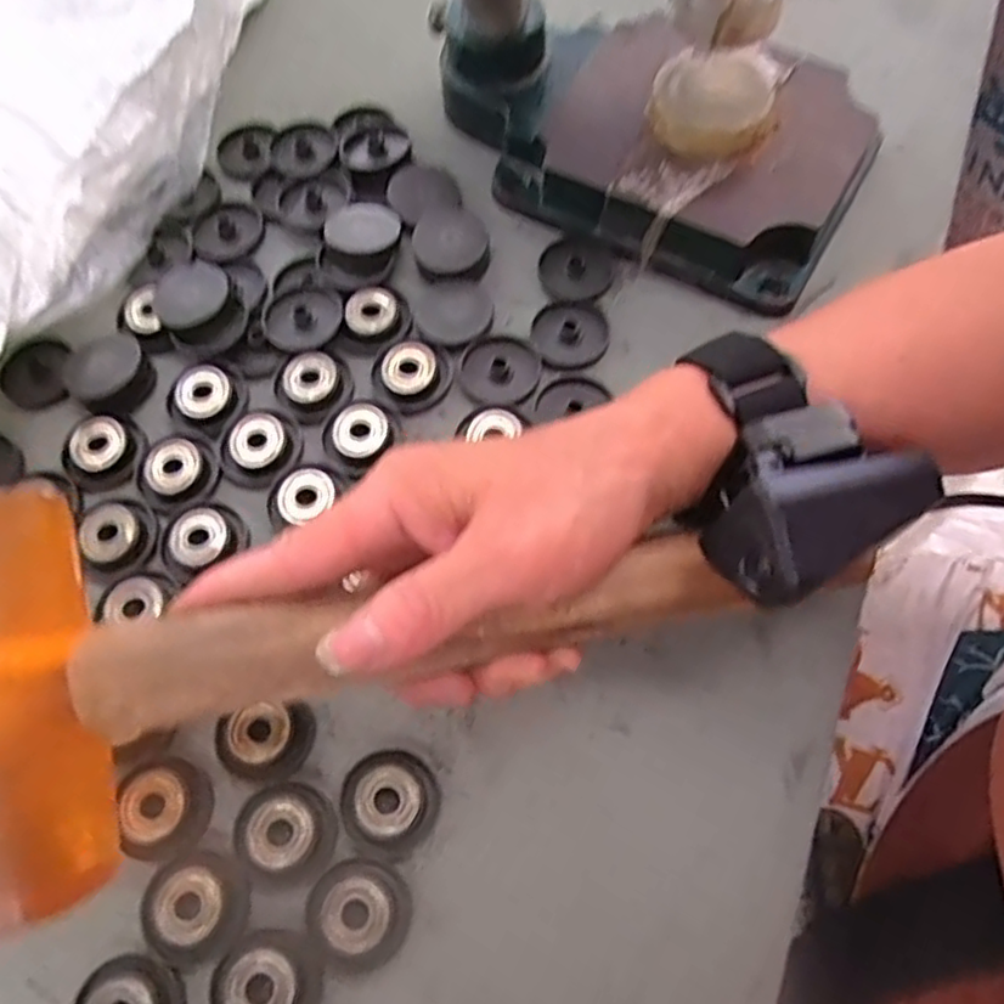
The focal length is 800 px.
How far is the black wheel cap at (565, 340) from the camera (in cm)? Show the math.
Edge pixels: (530, 336), (609, 336)
Real size ≈ 3.3 cm
Size in pixels = 609 - 530 = 79 px
Distance = focal length · real size / size in pixels = 800 · 3.3 / 79 = 33.4 cm
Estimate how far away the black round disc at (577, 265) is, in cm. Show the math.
Edge pixels: (537, 268), (617, 268)
Real size ≈ 3.4 cm
Size in pixels = 617 - 537 = 80 px
Distance = focal length · real size / size in pixels = 800 · 3.4 / 80 = 34.0 cm
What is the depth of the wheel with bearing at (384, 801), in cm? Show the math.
Edge pixels: (389, 749), (389, 852)
Real size ≈ 3.4 cm
Size in pixels = 852 - 749 = 103 px
Distance = focal length · real size / size in pixels = 800 · 3.4 / 103 = 26.4 cm
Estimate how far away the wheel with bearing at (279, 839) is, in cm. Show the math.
Edge pixels: (234, 833), (337, 833)
Real size ≈ 3.3 cm
Size in pixels = 337 - 234 = 103 px
Distance = focal length · real size / size in pixels = 800 · 3.3 / 103 = 25.6 cm
